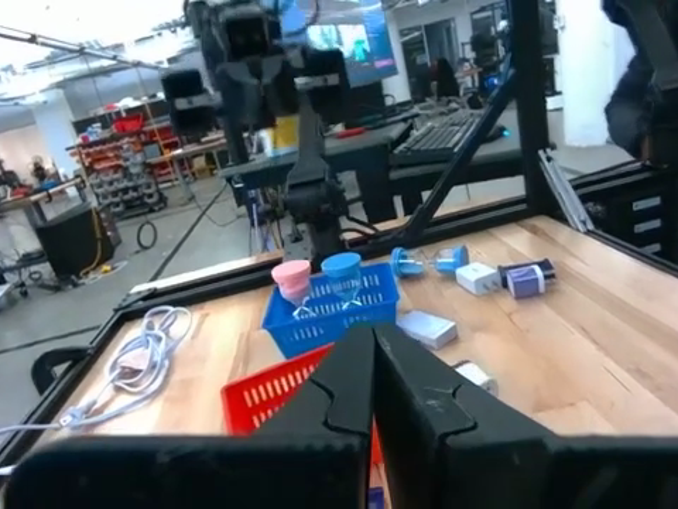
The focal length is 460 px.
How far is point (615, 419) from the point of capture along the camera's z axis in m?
0.343

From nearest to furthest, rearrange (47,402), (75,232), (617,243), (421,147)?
(47,402) < (617,243) < (421,147) < (75,232)

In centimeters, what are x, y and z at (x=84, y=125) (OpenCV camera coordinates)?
(-260.8, -132.0, 461.3)

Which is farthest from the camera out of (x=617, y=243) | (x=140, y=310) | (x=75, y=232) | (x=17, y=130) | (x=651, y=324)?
(x=17, y=130)

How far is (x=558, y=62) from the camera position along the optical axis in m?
3.669

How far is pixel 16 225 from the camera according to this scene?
403.9 cm

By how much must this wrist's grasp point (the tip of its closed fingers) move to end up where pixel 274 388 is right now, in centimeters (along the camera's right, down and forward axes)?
(-6.7, 10.2, 30.7)

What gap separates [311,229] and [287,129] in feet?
1.602

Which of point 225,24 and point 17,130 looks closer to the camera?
point 225,24

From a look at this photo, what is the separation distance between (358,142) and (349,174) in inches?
3.67

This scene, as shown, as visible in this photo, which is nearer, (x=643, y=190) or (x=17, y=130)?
(x=643, y=190)

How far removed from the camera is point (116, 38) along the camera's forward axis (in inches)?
174.33

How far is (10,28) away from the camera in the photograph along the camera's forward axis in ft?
13.389

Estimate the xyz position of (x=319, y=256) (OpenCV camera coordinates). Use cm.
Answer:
(-3.2, 0.4, 75.5)

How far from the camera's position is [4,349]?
2.963 metres

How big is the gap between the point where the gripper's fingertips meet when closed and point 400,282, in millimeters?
547

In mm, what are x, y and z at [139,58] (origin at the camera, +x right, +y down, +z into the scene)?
(-2008, -1963, 4546)

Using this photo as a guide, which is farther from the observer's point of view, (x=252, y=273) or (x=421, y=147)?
(x=421, y=147)

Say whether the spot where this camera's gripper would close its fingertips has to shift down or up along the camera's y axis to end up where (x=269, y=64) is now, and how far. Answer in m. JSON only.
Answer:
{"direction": "up", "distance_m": 0.208}

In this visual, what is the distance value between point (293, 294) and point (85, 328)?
2994 mm

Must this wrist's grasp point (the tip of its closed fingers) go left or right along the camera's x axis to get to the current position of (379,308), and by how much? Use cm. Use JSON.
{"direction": "right", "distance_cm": 3.4}

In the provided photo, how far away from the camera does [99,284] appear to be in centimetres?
378.3

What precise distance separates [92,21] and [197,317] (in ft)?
15.777

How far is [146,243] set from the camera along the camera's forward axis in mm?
4578

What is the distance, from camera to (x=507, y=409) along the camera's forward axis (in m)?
0.066

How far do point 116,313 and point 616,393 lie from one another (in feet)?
2.323

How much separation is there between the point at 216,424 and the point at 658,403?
1.254 feet
